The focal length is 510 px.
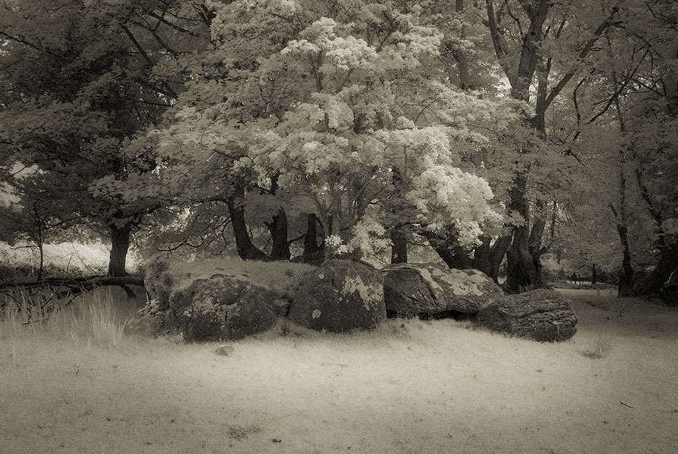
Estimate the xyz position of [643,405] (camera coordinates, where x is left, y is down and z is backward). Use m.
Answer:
(-4.27, 2.50, -7.08)

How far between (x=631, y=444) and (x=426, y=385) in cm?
260

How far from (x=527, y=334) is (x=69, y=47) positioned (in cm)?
1475

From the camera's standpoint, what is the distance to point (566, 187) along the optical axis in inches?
547

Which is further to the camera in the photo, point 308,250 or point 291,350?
point 308,250

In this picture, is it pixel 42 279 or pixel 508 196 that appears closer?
pixel 42 279

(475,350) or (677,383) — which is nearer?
(677,383)

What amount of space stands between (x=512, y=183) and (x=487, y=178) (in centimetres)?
113

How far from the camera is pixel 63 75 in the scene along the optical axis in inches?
583

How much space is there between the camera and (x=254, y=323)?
940 cm

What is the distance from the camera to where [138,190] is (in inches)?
519

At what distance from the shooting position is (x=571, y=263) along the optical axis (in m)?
26.7

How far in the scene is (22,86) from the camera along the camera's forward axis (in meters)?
15.6

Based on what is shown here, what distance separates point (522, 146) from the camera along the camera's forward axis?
13953mm

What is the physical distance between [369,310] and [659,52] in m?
12.6

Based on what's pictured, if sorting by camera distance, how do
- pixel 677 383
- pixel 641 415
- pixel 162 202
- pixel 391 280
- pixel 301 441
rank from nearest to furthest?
pixel 301 441, pixel 641 415, pixel 677 383, pixel 391 280, pixel 162 202

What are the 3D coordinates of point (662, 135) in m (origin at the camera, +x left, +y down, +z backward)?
(-9.41, -2.65, -14.70)

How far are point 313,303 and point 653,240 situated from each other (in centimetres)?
1154

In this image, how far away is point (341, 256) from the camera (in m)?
11.5

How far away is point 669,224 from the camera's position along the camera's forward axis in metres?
14.5

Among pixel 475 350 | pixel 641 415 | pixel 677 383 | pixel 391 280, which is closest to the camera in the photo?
pixel 641 415

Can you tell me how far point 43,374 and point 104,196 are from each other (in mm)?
9304

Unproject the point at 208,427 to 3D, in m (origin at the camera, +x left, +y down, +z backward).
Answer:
(1.33, 2.03, -5.12)
